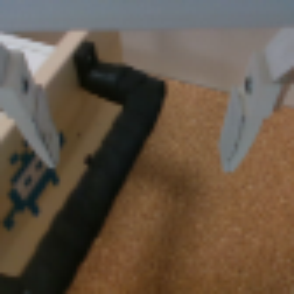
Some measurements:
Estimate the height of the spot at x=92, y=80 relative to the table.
154 mm
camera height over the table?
374 mm
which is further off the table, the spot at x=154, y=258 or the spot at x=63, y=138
the spot at x=63, y=138
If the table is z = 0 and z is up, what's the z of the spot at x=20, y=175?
134 mm
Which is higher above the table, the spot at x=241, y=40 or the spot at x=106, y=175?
the spot at x=106, y=175
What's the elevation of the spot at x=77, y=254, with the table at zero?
153 mm
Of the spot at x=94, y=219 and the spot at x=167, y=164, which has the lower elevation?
the spot at x=167, y=164
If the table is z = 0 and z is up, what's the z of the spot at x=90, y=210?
159 mm
